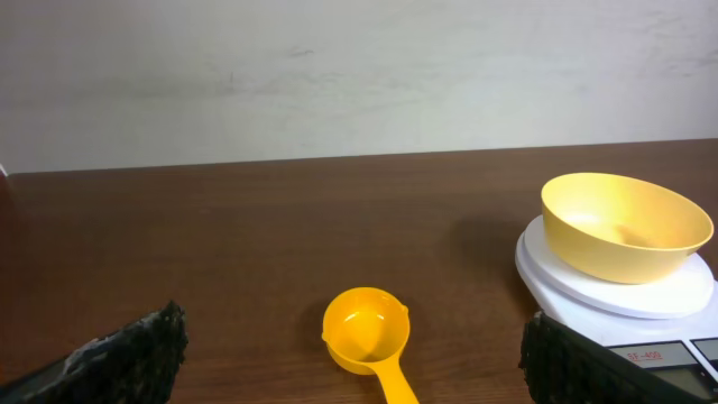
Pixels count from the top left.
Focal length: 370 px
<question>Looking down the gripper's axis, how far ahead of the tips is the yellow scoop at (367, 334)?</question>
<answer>About 148 mm.</answer>
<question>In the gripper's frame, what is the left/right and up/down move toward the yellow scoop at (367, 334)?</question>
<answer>Right 7 mm, then down 155 mm.</answer>
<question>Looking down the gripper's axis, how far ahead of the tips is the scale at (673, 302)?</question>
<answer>About 145 mm.</answer>
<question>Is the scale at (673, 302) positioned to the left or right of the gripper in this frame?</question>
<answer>Right.</answer>
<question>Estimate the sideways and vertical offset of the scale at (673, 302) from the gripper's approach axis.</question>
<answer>Right 241 mm, then down 118 mm.</answer>
